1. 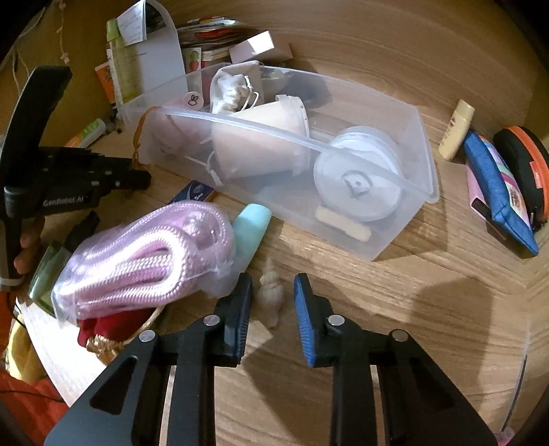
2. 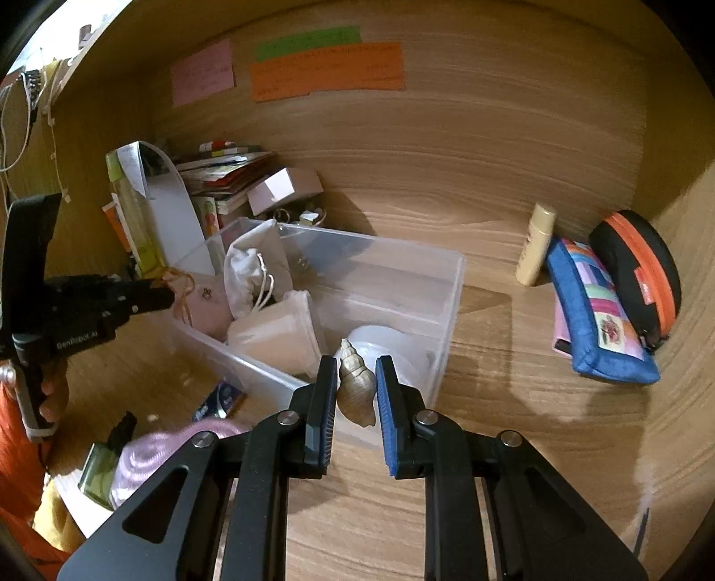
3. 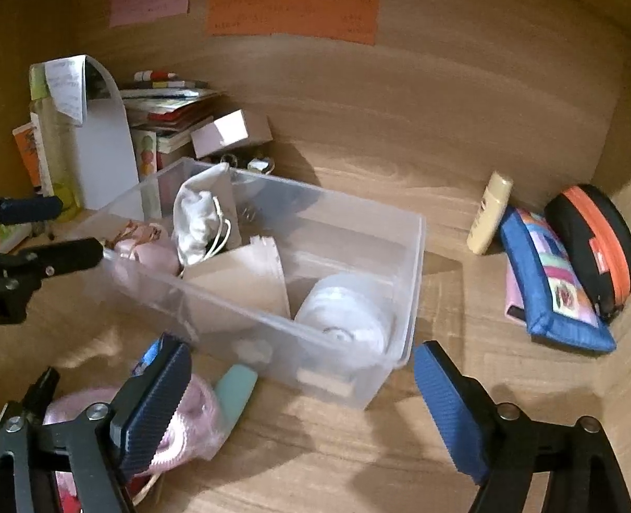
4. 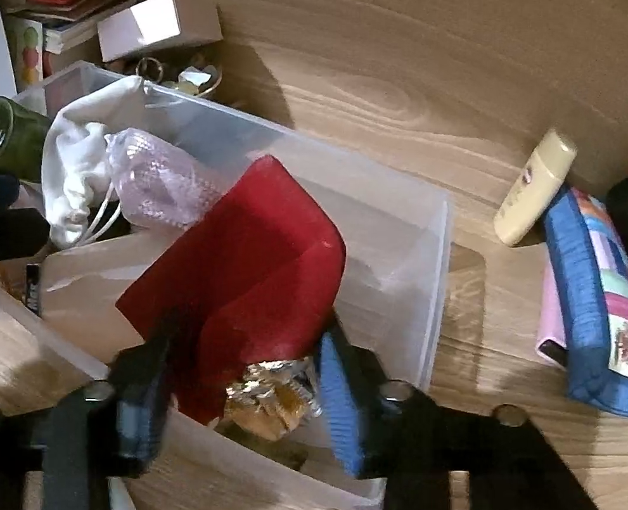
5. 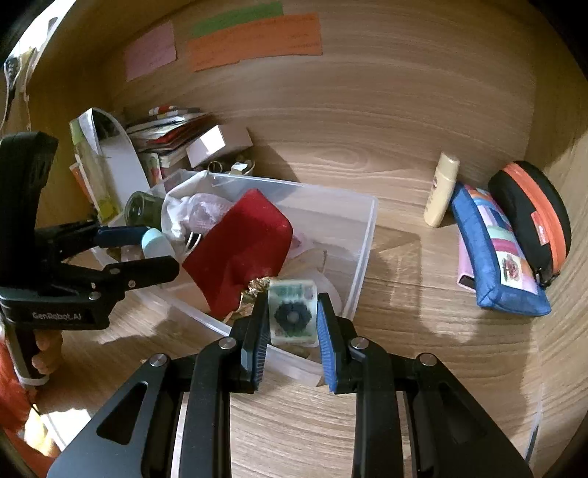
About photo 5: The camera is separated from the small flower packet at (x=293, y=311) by 0.113 m.
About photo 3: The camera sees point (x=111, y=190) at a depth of 0.342 m.
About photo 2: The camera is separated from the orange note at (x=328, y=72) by 0.252 m.
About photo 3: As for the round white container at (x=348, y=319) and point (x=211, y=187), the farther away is point (x=211, y=187).
